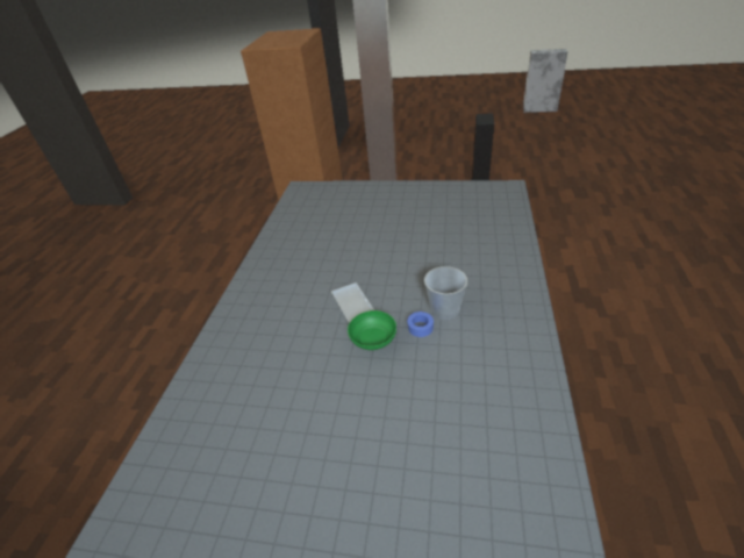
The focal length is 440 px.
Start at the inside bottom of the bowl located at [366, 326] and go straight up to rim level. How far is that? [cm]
2.8 cm
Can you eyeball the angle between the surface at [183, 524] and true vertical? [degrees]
90°
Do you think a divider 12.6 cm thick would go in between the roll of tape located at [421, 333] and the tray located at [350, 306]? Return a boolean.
False
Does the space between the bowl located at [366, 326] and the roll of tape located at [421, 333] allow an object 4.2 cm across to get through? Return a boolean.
False
